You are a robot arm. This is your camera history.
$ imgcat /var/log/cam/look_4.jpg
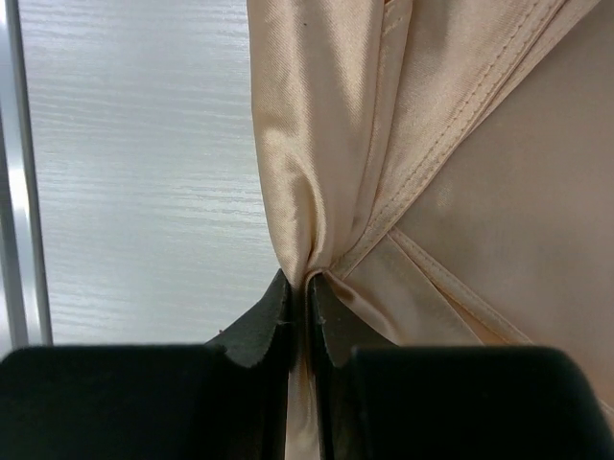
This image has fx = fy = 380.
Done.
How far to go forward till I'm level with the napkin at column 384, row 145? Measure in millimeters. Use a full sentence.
The napkin at column 384, row 145 lies ahead of the gripper tips, along the gripper axis, by 30 mm.
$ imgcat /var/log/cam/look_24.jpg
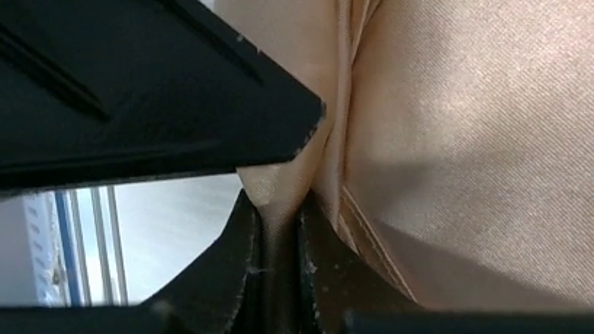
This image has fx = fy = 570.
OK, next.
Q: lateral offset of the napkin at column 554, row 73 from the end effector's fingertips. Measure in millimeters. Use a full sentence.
The TCP must translate sideways to align with the napkin at column 554, row 73, by 49 mm right.
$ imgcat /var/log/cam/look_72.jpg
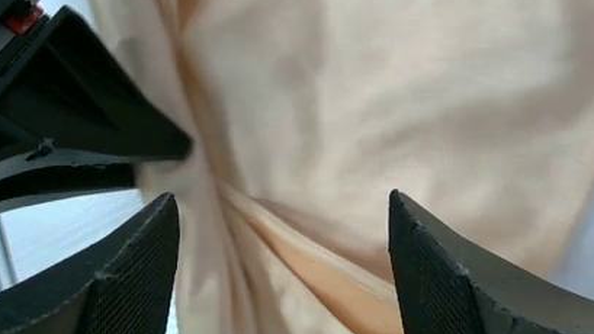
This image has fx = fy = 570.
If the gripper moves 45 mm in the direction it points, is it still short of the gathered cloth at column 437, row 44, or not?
Yes.
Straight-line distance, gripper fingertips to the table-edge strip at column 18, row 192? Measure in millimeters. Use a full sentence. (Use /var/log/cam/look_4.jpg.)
Distance from the claw tips to the table-edge strip at column 18, row 192 is estimated at 142 mm.
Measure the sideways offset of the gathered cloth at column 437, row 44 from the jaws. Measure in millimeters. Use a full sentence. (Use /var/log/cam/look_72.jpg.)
Measured left/right from the fingertips, the gathered cloth at column 437, row 44 sits 59 mm right.
